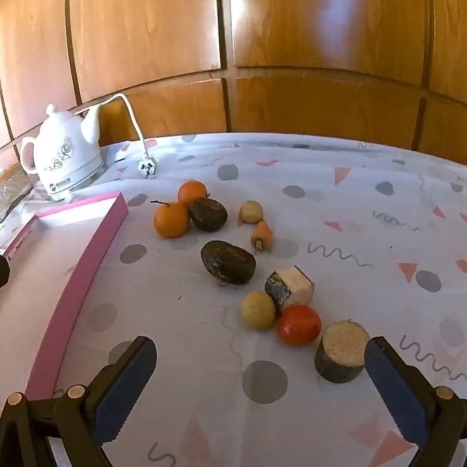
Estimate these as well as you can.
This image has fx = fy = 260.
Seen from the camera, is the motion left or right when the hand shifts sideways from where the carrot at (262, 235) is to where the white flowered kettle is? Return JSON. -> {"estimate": "left"}
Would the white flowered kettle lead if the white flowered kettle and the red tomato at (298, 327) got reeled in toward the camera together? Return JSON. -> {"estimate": "no"}
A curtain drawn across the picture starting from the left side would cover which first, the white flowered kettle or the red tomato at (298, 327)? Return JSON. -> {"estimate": "the white flowered kettle"}
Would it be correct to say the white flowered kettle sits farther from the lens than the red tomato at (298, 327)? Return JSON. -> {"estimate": "yes"}
